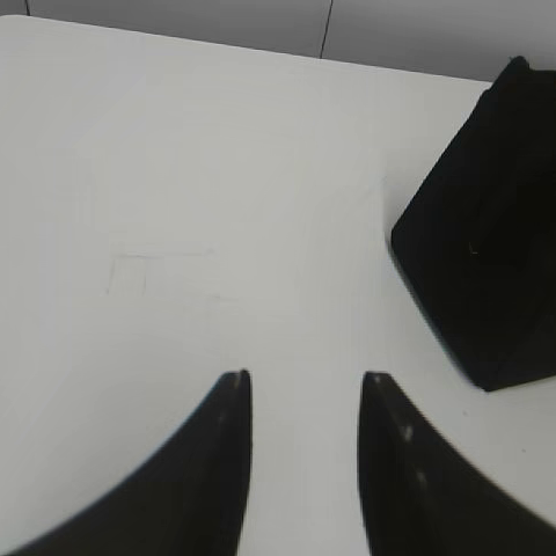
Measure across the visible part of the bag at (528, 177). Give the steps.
True span ≈ 20.1 cm
Edge pixels: (528, 66), (528, 380)
Apparent span = 380 − 66 = 314 px
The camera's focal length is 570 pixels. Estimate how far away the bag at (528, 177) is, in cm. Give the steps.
Depth = focal length × true span ÷ apparent span = 570 × 20.1 ÷ 314 = 36.5 cm
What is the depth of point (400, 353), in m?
0.397
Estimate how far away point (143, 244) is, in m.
0.425
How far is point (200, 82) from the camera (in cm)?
58.3
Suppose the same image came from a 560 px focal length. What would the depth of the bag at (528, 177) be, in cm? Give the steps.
Depth = focal length × true span ÷ apparent span = 560 × 20.1 ÷ 314 = 35.8 cm
